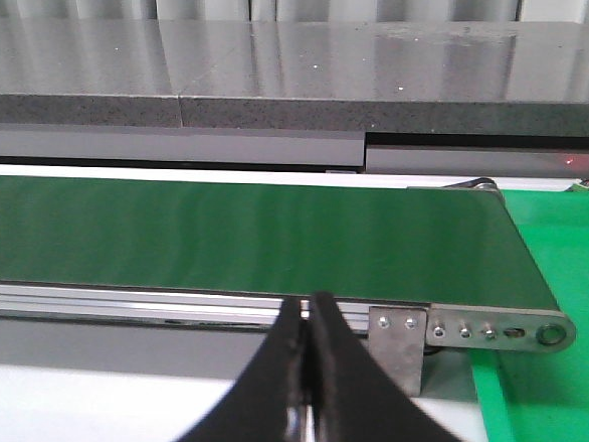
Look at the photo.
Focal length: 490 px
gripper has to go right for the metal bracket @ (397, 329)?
Yes

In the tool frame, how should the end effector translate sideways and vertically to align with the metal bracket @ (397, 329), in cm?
5.3 right, 10.4 down

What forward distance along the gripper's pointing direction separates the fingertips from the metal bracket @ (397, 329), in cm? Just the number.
14.6

